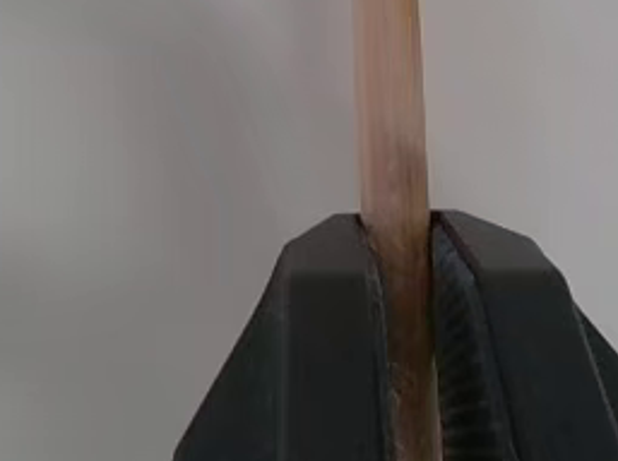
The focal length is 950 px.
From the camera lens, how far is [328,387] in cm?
6.8

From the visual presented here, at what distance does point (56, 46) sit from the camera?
0.417 ft

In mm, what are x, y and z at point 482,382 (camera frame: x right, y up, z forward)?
(12, -11, 70)

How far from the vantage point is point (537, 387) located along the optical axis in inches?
2.66

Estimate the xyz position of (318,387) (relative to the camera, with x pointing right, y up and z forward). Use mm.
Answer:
(1, -11, 68)

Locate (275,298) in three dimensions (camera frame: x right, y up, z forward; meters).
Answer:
(-0.003, -0.005, 0.076)

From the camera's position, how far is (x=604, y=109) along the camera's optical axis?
12.0 centimetres

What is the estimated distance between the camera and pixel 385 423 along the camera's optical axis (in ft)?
0.214

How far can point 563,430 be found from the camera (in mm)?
65

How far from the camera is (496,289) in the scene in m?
0.076

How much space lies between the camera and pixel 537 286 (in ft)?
0.249

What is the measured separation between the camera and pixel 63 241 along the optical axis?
12.0 cm
